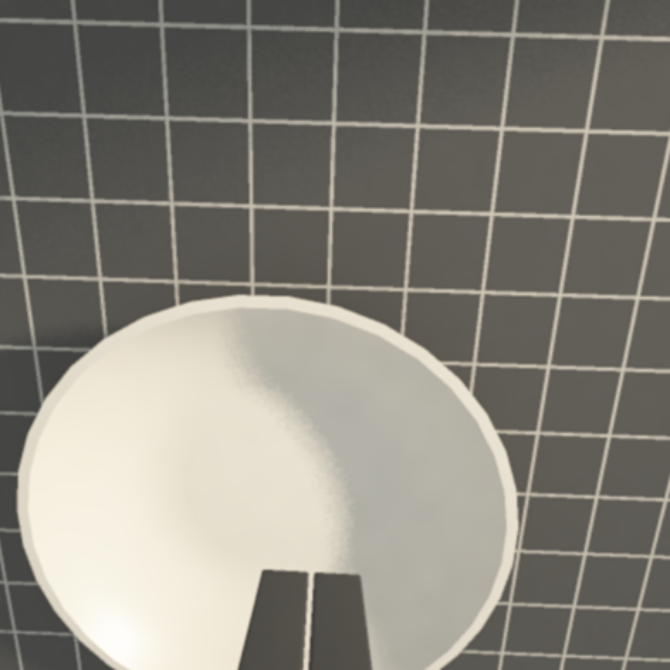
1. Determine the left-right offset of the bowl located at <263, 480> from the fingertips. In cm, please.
Left 1.8 centimeters
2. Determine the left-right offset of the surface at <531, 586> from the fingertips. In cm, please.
Right 7.1 centimeters
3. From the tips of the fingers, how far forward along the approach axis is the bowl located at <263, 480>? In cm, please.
7.7 centimeters
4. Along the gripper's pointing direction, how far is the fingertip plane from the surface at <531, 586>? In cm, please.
8.0 centimeters
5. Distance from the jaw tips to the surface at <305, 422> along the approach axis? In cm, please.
7.7 centimeters
